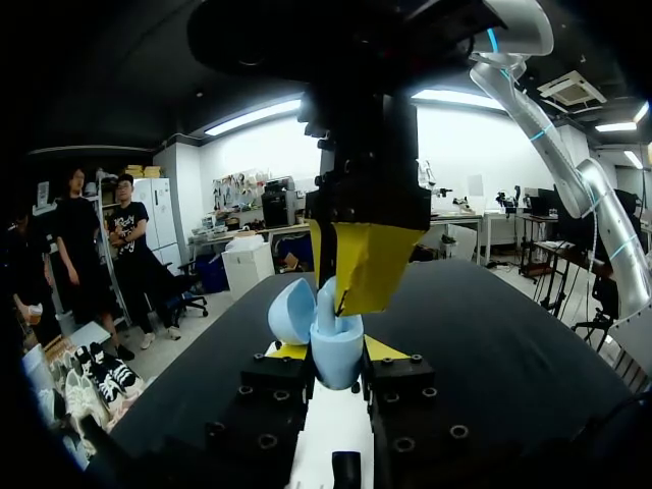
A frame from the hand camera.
Operator: What is the distance between the camera and the small pale blue earbud seen at 326,300?
Robot: ~0.09 meters
Operator: Which is nearest the camera out of the light blue earbud case seen at 336,370 and pixel 302,89?
Robot: The light blue earbud case seen at 336,370
Operator: quick q: the lid seen at 290,311 under 0.05 meters from the cam? Answer yes or no.
Robot: No
Operator: Of pixel 224,185 and pixel 464,110, is the latter farther from the camera? Answer yes or no.
Robot: No
Operator: How far is pixel 243,191 from where the picture was taken?
Robot: ~3.14 meters
Operator: between pixel 351,421 and pixel 242,163 which is further from camera
Robot: Pixel 242,163
Operator: Compute the depth of pixel 469,215 in camera coordinates.
Robot: ~2.03 meters
Operator: Measure how far the light blue earbud case seen at 336,370 and the lid seen at 290,311 are from each other.
Robot: ~0.03 meters
